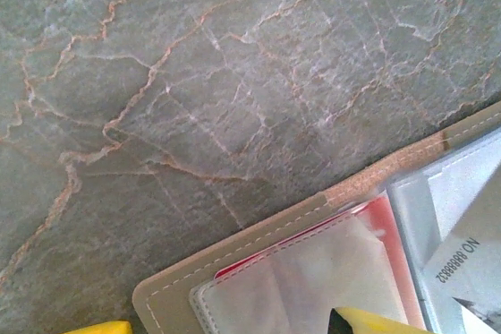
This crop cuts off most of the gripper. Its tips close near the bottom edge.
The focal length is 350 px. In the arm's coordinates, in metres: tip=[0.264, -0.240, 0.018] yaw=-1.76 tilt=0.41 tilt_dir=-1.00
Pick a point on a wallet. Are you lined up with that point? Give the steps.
Wallet: at (230, 312)
Going straight down, the gripper lands at: (227, 324)
Offset right in the picture ≈ 0.000 m
Offset up in the picture ≈ 0.003 m
Picture right, in the arm's axes = (cos(yaw), sin(yaw)) = (cos(-1.76), sin(-1.76)) = (-0.188, -0.982)
Picture up, in the arm's axes = (-sin(yaw), cos(yaw)) = (0.982, -0.188)
Move = offset right × picture right + offset up × picture up = 0.000 × (-0.188, -0.982) + 0.003 × (0.982, -0.188) = (0.003, -0.001) m
New position = tip + move = (0.264, -0.240) + (0.003, -0.001) = (0.267, -0.241) m
Distance to move = √(0.003² + (-0.001)²) = 0.003 m
Lined up (within 0.02 m)? 0.003 < 0.02, so yes
